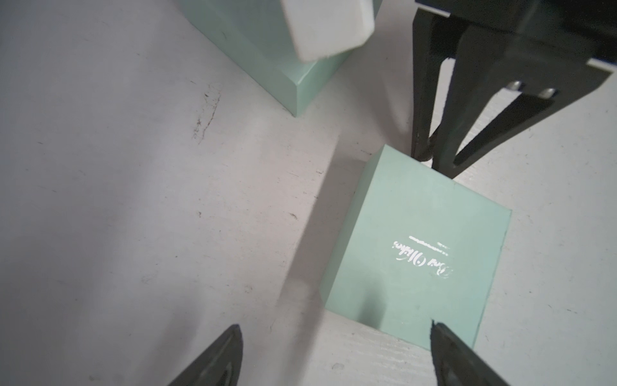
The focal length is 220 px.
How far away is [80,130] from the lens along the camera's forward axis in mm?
127

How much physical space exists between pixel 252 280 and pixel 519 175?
0.724 ft

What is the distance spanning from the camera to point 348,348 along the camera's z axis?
0.15 meters

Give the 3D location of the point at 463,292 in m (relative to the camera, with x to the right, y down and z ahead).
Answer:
(0.082, 0.049, 0.122)

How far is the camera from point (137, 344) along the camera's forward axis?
12.5 centimetres

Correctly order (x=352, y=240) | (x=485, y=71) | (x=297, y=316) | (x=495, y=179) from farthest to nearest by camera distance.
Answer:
1. (x=495, y=179)
2. (x=297, y=316)
3. (x=352, y=240)
4. (x=485, y=71)

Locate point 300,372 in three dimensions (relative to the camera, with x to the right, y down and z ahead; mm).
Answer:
(-12, 105, 140)

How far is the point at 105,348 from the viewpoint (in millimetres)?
123

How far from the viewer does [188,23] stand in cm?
13.9

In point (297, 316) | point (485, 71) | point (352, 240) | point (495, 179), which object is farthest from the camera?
point (495, 179)

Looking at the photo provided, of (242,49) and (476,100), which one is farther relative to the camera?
(242,49)

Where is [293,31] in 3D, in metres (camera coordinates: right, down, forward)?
(-0.008, -0.049, 0.067)

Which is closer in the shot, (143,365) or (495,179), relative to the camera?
(143,365)

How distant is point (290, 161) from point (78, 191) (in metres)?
0.12

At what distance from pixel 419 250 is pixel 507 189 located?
0.375 feet

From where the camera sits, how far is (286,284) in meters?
0.14

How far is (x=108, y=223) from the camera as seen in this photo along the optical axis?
0.13m

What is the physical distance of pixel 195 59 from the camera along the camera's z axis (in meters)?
0.14

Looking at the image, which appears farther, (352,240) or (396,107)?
(396,107)

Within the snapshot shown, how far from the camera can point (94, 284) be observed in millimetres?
124

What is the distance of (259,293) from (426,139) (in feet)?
0.47

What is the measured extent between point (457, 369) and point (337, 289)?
0.06m

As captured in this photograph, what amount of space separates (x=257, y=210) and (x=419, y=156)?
0.12 m
